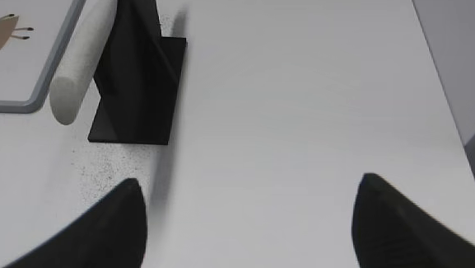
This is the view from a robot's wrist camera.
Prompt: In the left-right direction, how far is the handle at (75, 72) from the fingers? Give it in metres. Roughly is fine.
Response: 0.11 metres to the left, roughly.

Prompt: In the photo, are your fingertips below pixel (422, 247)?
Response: No.

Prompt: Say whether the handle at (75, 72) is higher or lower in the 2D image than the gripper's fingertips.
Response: In the 2D image, the handle at (75, 72) appears higher than the gripper's fingertips.

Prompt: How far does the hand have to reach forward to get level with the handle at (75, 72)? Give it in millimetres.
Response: 155 millimetres or so.

